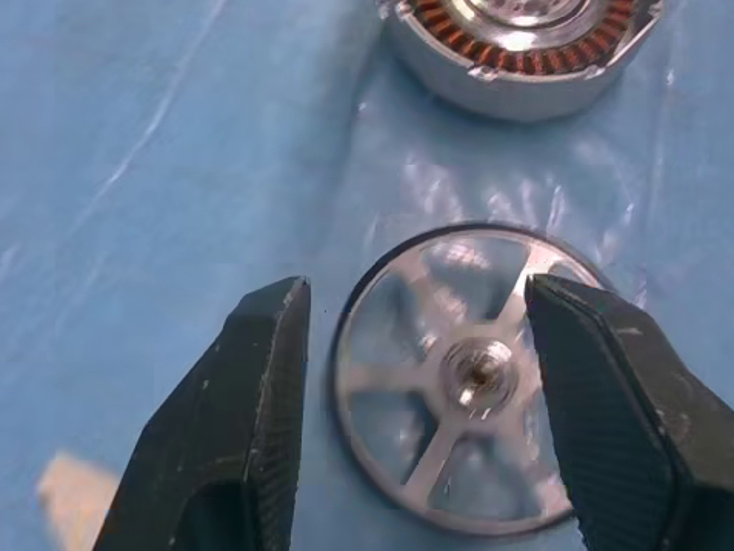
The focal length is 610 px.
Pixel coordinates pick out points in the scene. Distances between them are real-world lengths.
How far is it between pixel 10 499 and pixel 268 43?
177mm

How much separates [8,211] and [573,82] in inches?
7.79

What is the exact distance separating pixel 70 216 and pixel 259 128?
0.073 metres

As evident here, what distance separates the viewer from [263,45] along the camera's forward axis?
22.9 cm

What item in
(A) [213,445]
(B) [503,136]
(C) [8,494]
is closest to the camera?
(A) [213,445]

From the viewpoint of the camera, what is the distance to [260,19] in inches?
9.17

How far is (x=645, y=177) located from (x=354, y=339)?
0.373 ft

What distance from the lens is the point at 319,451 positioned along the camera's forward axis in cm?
18.2

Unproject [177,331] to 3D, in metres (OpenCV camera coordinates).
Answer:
(-0.060, 0.018, 0.195)

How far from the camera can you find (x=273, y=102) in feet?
0.724

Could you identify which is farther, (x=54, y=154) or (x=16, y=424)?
(x=54, y=154)

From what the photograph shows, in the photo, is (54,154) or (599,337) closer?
(599,337)

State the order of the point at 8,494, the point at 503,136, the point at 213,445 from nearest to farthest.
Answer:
1. the point at 213,445
2. the point at 8,494
3. the point at 503,136

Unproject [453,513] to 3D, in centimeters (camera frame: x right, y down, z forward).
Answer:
(2.5, 6.7, 17.7)

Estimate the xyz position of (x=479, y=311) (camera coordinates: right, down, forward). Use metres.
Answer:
(0.035, 0.011, 0.194)

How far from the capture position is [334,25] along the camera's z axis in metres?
0.231

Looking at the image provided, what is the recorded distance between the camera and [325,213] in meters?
0.206

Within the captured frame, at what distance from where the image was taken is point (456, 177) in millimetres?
209

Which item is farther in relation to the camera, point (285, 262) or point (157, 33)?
point (157, 33)

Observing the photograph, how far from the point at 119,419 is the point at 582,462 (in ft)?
0.486

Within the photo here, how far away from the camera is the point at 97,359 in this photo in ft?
0.632

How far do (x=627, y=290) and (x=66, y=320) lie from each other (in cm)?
18.1

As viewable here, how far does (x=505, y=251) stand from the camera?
197mm
